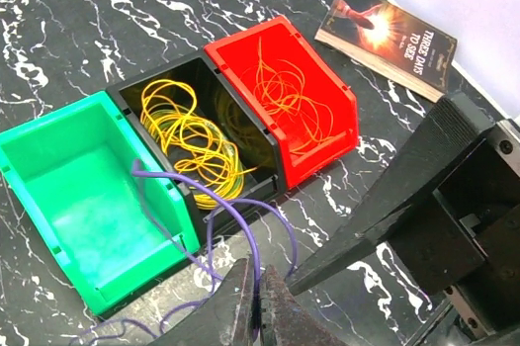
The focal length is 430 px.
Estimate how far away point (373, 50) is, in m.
0.629
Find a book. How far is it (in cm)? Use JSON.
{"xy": [370, 30], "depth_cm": 64.7}
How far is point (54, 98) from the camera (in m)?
0.496
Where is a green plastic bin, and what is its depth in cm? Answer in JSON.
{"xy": [64, 156], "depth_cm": 45.6}
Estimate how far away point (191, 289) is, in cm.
45.3
